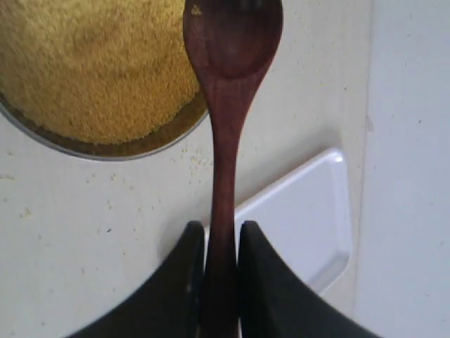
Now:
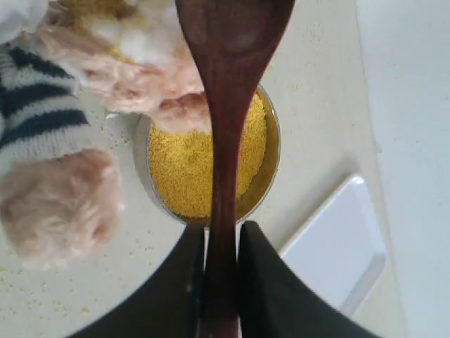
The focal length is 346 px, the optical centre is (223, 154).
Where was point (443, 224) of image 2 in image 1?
[427, 227]
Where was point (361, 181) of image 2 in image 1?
[341, 159]
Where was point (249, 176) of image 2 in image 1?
[178, 102]
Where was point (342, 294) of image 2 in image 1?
hidden
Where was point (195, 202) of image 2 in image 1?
[76, 115]
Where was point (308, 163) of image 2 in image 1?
[277, 119]
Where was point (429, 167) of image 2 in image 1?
[425, 155]
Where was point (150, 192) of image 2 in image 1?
out of view
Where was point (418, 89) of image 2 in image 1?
[433, 53]
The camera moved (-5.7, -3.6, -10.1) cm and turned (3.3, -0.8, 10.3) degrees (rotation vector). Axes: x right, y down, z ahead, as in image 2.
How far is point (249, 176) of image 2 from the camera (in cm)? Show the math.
Same point in image 1: (178, 102)
Lens distortion: small
With the camera's turn undone = (178, 102) rotated by (-3.3, 0.8, -10.3) degrees = (176, 131)
Shift in x = 176 - 249 = -73 px
Pixels from centre = 176 - 223 = -47 px
Depth = (focal length * move right - pixels from centre * move ahead) / shift = (346 * (-5.7) - (-47) * (-10.1)) / (-73) = (-1972.2 - 474.7) / (-73) = -2446.9 / (-73) = 33.5 cm
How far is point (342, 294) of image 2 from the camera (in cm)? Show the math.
Same point in image 1: hidden, so can't triangulate
Depth by eye ≈ 52.7 cm
